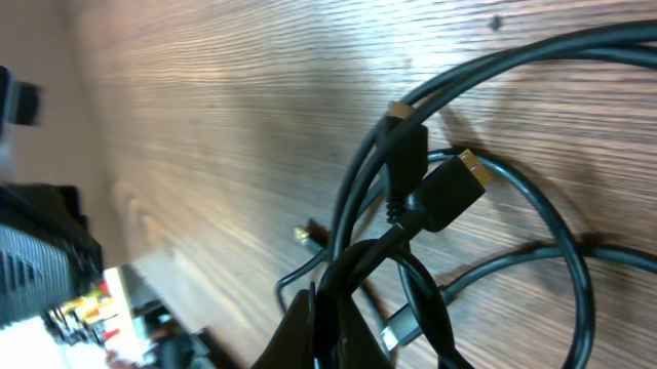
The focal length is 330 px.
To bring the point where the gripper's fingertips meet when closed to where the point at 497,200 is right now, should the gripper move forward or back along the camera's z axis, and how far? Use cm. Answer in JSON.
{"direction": "forward", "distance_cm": 4.5}

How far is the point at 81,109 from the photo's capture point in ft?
2.14

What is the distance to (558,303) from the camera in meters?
0.13

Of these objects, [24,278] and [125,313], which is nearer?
[24,278]

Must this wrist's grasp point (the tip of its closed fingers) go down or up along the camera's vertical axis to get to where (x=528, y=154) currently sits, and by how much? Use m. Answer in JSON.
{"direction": "up", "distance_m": 0.046}

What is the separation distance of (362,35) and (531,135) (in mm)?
91

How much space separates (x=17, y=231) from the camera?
0.399 ft

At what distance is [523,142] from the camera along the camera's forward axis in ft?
0.42

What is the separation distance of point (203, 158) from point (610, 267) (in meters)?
0.32

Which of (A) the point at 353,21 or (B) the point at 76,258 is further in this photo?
(A) the point at 353,21

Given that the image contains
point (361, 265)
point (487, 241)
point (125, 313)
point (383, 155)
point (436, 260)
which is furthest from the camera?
point (125, 313)

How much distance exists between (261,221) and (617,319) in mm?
232

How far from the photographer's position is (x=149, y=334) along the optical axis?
2139mm

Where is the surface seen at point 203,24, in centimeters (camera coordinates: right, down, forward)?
(-9.8, -13.0, 26.8)

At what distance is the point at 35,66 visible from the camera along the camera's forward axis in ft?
1.95

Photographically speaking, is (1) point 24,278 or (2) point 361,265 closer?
(2) point 361,265

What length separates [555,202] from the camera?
0.12m

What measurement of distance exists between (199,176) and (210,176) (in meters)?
0.03

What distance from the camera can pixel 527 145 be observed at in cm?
12.7

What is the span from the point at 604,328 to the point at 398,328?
0.08 metres

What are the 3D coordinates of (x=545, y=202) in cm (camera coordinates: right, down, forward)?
(8.2, 0.7, 12.3)

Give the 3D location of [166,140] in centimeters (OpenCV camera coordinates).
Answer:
(-18.9, -5.1, 39.5)

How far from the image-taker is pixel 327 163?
0.681ft

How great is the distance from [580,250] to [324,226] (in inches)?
5.59

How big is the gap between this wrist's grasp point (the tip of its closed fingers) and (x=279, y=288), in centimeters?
20.7

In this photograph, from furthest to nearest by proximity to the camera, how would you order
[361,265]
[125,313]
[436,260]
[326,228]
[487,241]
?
[125,313]
[326,228]
[436,260]
[487,241]
[361,265]

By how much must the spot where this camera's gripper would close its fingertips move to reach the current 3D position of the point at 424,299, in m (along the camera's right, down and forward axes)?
(0.032, 0.002, 0.010)
